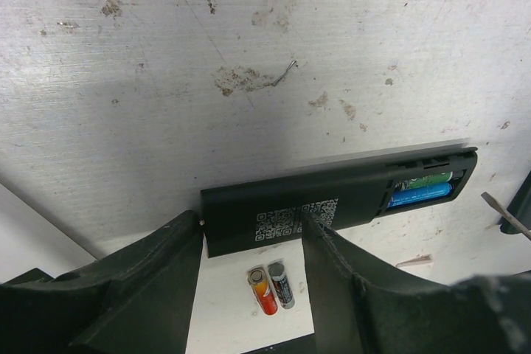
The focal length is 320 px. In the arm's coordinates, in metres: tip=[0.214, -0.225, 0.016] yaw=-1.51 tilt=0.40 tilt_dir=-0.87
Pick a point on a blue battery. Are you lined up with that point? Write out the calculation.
Blue battery: at (411, 195)
Spot straight below the gripper: (249, 217)
Gap right in the image ~ 0.089 m
Gap up in the image ~ -0.006 m (as if seen from straight overhead; perspective puts the point's pixel above the landing spot)
Image right, in the arm's axes = (cos(yaw), sin(yaw)) = (cos(-1.51), sin(-1.51)) = (0.061, -0.998)
Image up, in the arm's axes = (-sin(yaw), cos(yaw)) = (0.998, 0.061)
Move = gap right * image right + gap up * image up = 0.089 * (0.061, -0.998) + (-0.006) * (0.998, 0.061) = (-0.001, -0.089) m
Target = tip + move = (0.214, -0.225) + (-0.001, -0.089) = (0.213, -0.314) m
Length of the move = sqrt((-0.001)**2 + (-0.089)**2) = 0.089 m
Lined up (within 0.02 m)? 0.089 >= 0.02, so no
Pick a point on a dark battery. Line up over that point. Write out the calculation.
Dark battery: at (276, 267)
Spot straight below the gripper: (249, 217)
Gap right in the image ~ 0.018 m
Gap up in the image ~ -0.053 m
Image right, in the arm's axes = (cos(yaw), sin(yaw)) = (cos(-1.51), sin(-1.51)) = (0.061, -0.998)
Image up, in the arm's axes = (-sin(yaw), cos(yaw)) = (0.998, 0.061)
Move = gap right * image right + gap up * image up = 0.018 * (0.061, -0.998) + (-0.053) * (0.998, 0.061) = (-0.052, -0.021) m
Target = tip + move = (0.214, -0.225) + (-0.052, -0.021) = (0.162, -0.246) m
Length of the move = sqrt((-0.052)**2 + (-0.021)**2) = 0.056 m
Lined up before the move (within 0.02 m)? 0.056 >= 0.02, so no
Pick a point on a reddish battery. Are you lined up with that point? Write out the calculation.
Reddish battery: at (257, 278)
Spot straight below the gripper: (249, 217)
Gap right in the image ~ 0.005 m
Gap up in the image ~ -0.054 m
Image right, in the arm's axes = (cos(yaw), sin(yaw)) = (cos(-1.51), sin(-1.51)) = (0.061, -0.998)
Image up, in the arm's axes = (-sin(yaw), cos(yaw)) = (0.998, 0.061)
Move = gap right * image right + gap up * image up = 0.005 * (0.061, -0.998) + (-0.054) * (0.998, 0.061) = (-0.054, -0.008) m
Target = tip + move = (0.214, -0.225) + (-0.054, -0.008) = (0.160, -0.233) m
Length of the move = sqrt((-0.054)**2 + (-0.008)**2) = 0.055 m
Lined up (within 0.02 m)? 0.055 >= 0.02, so no
